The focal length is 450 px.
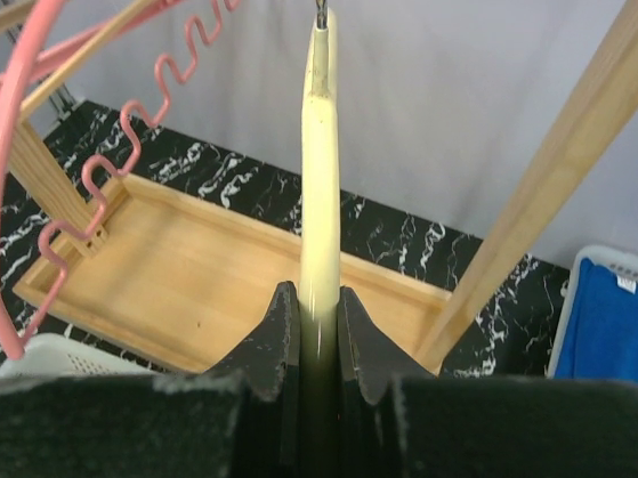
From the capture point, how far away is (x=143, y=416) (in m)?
0.03

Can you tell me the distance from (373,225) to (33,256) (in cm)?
53.7

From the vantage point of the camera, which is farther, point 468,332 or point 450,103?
point 468,332

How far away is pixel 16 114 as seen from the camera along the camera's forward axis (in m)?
0.22

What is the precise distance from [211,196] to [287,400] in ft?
2.36

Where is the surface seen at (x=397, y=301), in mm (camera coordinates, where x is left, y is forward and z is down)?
(-115, 653, 92)

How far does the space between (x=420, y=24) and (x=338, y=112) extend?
0.18 metres

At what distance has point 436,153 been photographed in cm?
61.9

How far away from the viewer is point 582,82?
0.690 feet

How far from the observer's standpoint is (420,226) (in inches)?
28.95

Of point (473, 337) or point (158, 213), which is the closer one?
point (473, 337)

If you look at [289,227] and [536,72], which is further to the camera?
[289,227]

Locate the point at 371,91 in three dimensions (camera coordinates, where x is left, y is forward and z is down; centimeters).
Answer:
(-6.9, 58.0, -19.2)

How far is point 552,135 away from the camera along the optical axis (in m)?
0.23

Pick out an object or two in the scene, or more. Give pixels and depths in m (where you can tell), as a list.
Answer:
- blue cloth (626, 335): 0.517 m
- cream hanger (320, 153)

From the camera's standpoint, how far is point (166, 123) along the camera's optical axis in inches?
33.01

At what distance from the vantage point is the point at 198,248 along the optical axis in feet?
2.29

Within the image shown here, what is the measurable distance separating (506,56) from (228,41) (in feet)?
1.19
